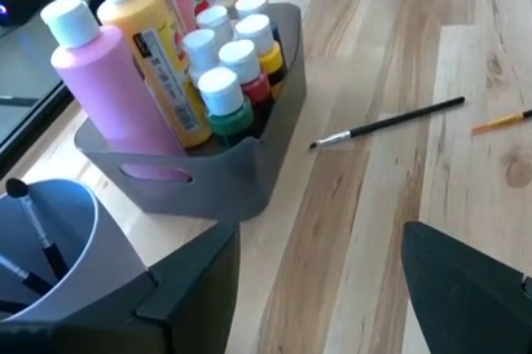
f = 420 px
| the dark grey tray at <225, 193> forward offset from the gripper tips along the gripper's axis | 179 millimetres |
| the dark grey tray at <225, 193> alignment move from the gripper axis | left by 51 millimetres / down by 60 millimetres |
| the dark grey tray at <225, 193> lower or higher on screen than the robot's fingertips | higher |
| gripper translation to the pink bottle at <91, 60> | left by 130 millimetres / up by 33 millimetres / forward by 172 millimetres |
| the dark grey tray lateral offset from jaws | left by 51 millimetres |
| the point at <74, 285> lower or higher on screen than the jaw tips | lower |
